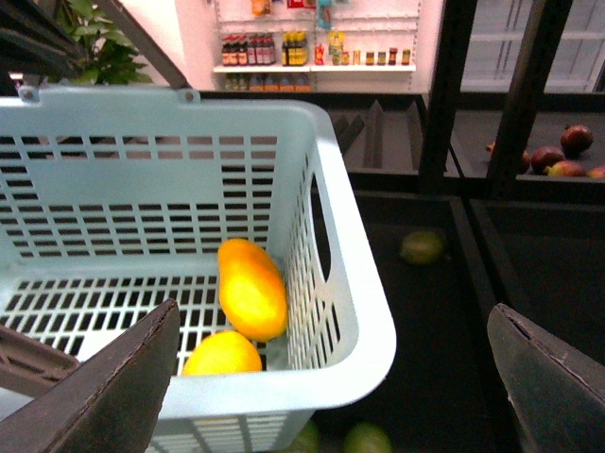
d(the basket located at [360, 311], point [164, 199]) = 28.2 cm.
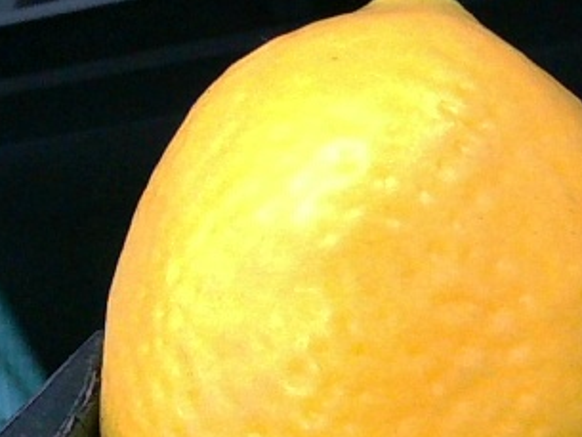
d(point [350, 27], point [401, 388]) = 3.7 cm.
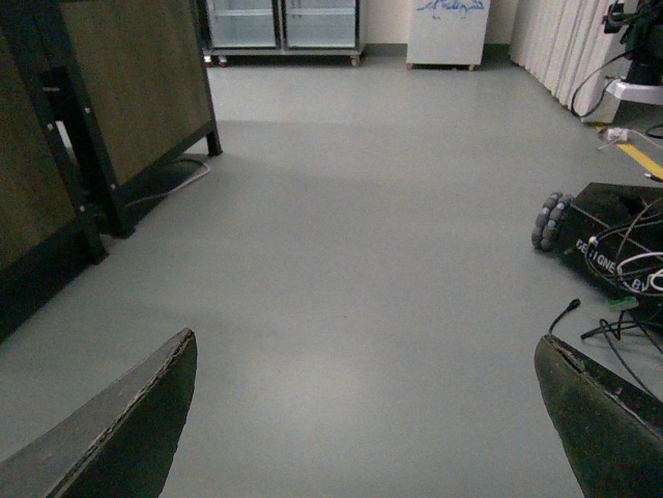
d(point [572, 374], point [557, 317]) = 91.4 cm.
